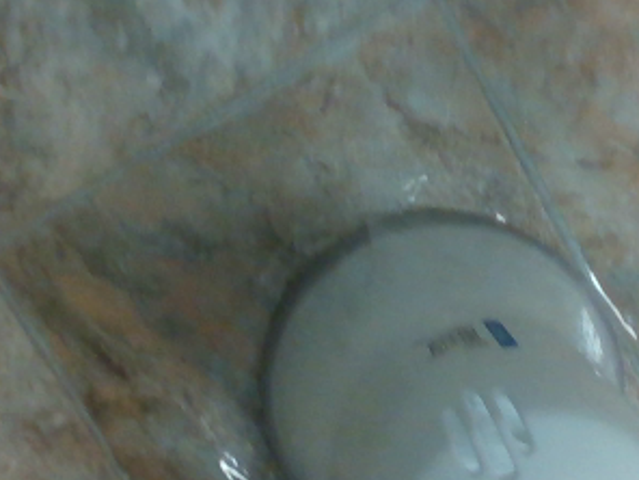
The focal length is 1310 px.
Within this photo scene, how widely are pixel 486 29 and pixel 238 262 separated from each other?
0.425 ft

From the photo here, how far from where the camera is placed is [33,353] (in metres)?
0.505

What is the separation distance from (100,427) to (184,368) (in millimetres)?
39

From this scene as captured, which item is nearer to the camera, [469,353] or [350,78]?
[469,353]

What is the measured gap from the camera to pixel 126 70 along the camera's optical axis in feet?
1.594

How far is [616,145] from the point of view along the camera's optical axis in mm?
499

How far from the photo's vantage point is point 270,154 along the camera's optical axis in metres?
0.495

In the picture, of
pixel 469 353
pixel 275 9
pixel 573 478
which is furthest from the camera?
pixel 275 9

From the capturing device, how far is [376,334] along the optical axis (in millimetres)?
436

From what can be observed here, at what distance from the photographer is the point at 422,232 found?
19.37 inches

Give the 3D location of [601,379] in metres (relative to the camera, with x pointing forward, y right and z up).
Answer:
(0.380, 0.082, -0.040)

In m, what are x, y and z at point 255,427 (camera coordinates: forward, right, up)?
(0.514, -0.025, -0.072)

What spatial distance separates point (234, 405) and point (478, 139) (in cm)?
13.9

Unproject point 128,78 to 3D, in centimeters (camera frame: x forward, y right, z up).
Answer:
(48.6, -7.1, 6.0)

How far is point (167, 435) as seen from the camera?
0.512 meters

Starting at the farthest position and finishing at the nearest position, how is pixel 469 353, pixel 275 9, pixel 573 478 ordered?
pixel 275 9
pixel 469 353
pixel 573 478

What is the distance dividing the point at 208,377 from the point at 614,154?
17.8 centimetres

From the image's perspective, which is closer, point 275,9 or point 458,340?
point 458,340

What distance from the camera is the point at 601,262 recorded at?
50.8cm

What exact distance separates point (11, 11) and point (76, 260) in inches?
3.73

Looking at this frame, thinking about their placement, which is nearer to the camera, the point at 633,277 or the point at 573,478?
the point at 573,478

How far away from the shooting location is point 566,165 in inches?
19.69

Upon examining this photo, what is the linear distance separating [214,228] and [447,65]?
10.8 centimetres
